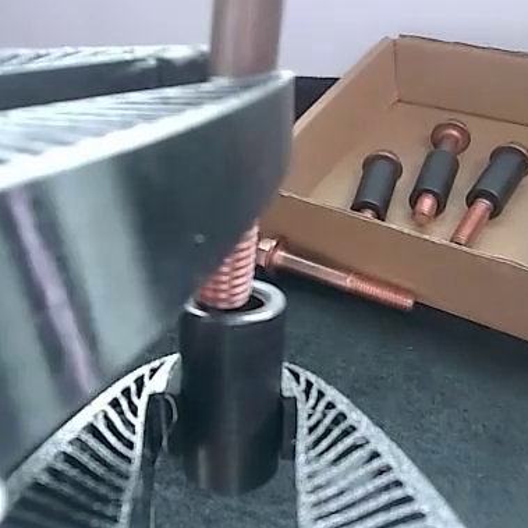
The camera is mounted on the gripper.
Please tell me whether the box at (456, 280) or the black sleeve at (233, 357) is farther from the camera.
The box
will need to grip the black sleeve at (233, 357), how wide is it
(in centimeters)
1.8 centimeters
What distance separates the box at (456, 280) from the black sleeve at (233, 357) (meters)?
0.183 meters
